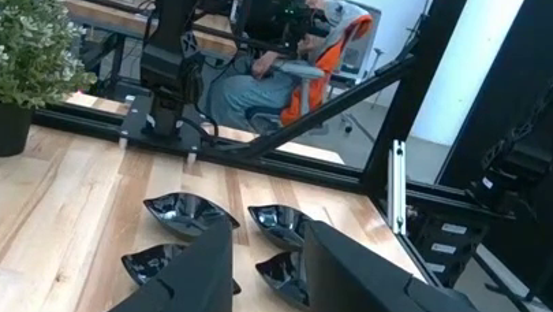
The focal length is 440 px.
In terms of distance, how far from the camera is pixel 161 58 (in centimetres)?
59.2

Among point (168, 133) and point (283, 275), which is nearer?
point (283, 275)

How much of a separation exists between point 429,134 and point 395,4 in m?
0.995

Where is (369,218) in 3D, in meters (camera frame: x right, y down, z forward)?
(0.138, 0.094, 0.685)

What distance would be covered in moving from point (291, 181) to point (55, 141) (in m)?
0.364

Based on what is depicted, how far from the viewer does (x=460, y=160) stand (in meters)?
2.616

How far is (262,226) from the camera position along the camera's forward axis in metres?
0.533

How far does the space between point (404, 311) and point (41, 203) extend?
0.487m

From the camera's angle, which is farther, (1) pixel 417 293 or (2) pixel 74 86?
(2) pixel 74 86

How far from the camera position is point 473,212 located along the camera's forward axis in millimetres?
784

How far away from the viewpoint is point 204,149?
691 mm

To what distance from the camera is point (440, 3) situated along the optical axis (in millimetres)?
642

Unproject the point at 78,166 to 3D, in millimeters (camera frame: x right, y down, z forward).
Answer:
(-261, 13, 559)

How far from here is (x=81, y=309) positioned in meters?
0.352

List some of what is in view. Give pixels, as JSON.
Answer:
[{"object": "seated person", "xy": [268, 11]}]

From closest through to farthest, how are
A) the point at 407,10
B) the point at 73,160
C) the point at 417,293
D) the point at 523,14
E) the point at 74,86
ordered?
the point at 417,293 → the point at 74,86 → the point at 73,160 → the point at 523,14 → the point at 407,10

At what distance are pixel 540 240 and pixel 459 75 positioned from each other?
152.0cm

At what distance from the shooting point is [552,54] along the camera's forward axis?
7.158 ft
